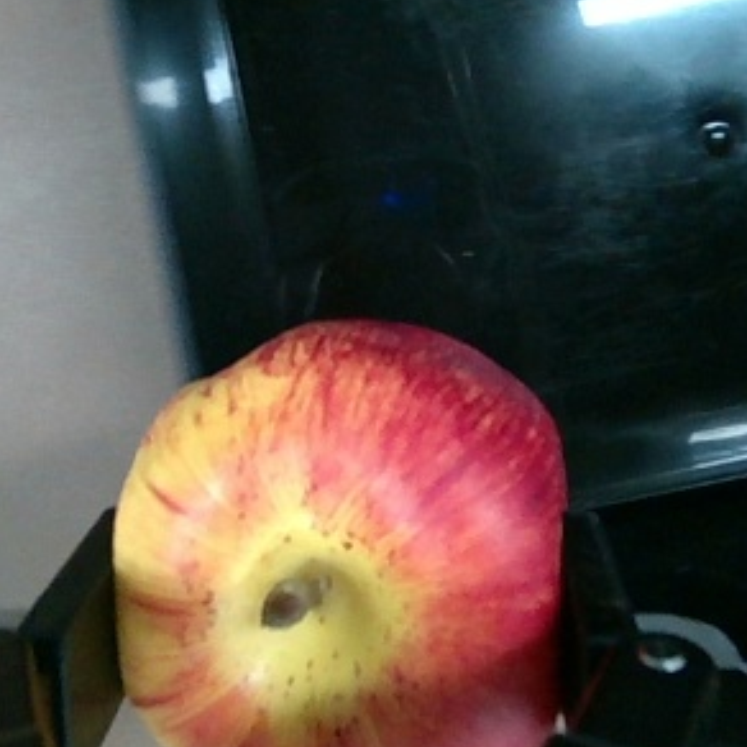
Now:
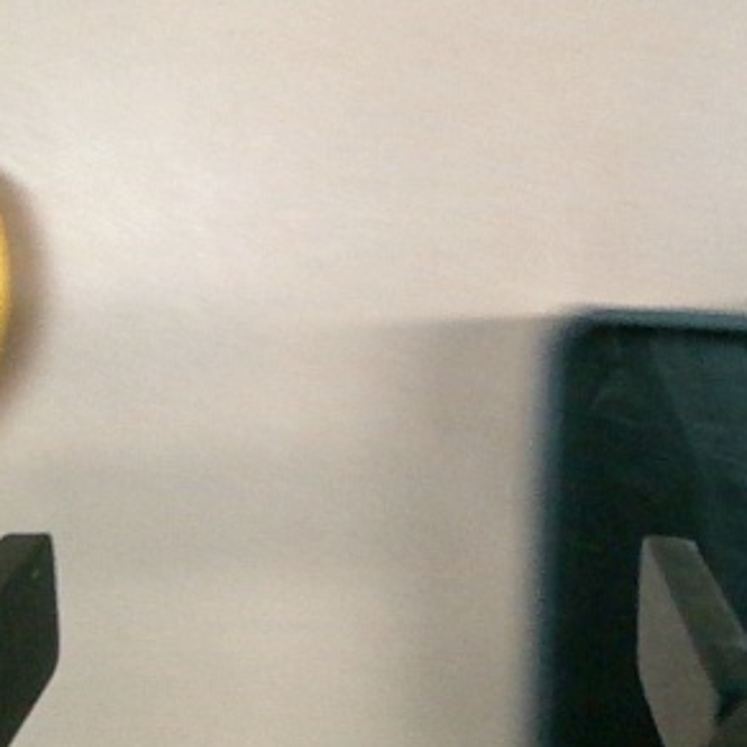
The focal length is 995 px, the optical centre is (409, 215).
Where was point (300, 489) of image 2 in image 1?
out of view
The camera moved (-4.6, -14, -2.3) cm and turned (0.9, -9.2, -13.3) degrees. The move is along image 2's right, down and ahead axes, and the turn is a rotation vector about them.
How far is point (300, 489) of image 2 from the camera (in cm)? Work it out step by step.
In image 1: out of view, so can't triangulate
Depth ≈ 36.1 cm
